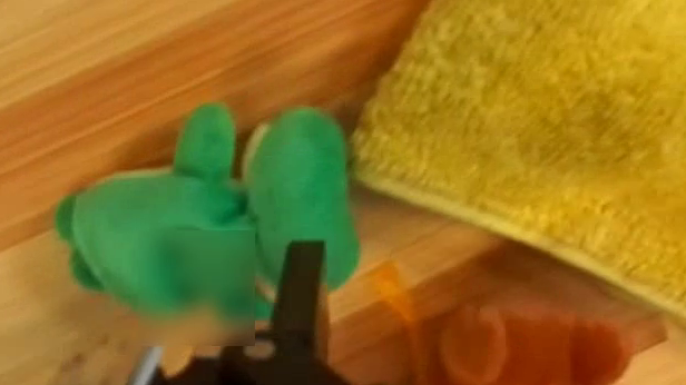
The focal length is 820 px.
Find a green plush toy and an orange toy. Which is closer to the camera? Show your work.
Green plush toy: pixel (178, 233), depth ≈ 18.3 cm
Orange toy: pixel (510, 363), depth ≈ 21.1 cm
Comparison: 18.3 < 21.1
Closer: green plush toy
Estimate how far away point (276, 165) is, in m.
0.181
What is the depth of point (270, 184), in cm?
18.1
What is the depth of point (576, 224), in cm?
21.8
